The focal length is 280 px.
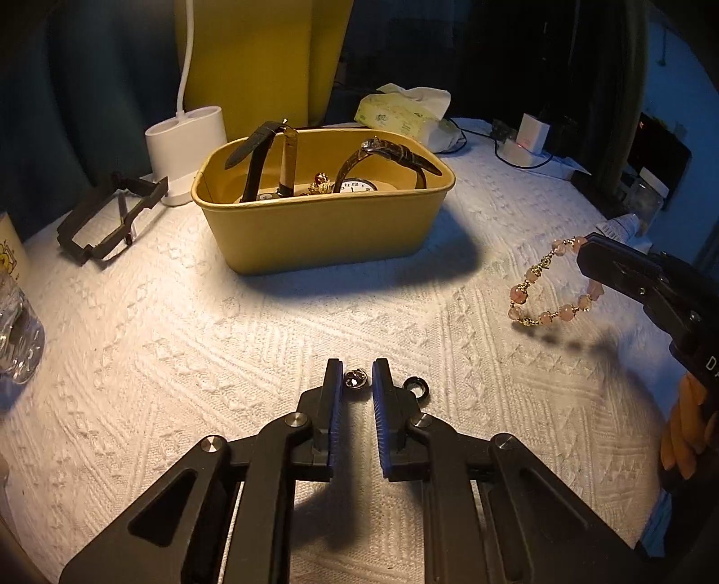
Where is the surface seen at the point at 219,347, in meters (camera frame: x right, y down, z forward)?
(-0.072, 0.028, 0.132)

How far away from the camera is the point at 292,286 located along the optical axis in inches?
6.39

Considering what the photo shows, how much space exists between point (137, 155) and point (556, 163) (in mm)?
619

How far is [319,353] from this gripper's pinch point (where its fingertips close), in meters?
0.020

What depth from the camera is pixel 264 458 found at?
0.060m

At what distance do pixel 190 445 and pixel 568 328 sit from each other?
240mm

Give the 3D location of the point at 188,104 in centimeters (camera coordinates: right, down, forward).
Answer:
(-21.5, -24.1, 24.3)

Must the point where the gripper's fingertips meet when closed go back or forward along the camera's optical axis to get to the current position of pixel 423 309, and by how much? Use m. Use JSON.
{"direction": "forward", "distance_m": 0.028}

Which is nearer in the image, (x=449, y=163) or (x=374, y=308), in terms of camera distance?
(x=374, y=308)

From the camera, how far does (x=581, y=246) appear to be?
0.329 ft

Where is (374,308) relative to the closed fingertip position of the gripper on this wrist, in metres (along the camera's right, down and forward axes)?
(0.011, -0.026, 0.026)

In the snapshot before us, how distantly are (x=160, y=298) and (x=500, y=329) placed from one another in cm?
21.6

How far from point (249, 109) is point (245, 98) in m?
0.018

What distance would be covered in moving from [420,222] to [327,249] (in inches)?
2.33

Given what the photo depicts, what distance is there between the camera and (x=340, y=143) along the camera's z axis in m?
0.213

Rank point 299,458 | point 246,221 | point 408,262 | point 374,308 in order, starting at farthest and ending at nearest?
point 408,262, point 374,308, point 246,221, point 299,458

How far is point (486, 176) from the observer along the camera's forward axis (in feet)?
0.973

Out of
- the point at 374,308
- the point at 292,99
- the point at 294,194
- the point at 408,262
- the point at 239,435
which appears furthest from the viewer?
the point at 292,99

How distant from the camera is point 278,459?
0.200ft

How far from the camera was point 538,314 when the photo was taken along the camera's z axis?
0.532 feet

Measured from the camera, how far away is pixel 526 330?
0.501 ft

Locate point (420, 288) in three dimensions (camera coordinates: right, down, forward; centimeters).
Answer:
(4.0, -0.3, 16.9)

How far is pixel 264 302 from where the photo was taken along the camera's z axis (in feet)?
0.504

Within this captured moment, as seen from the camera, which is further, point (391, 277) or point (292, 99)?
point (292, 99)

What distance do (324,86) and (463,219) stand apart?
29.5 centimetres

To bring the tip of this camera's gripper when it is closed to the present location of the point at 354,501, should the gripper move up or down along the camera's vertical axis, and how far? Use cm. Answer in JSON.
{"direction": "down", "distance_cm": 5.1}

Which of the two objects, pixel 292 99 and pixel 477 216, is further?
pixel 292 99
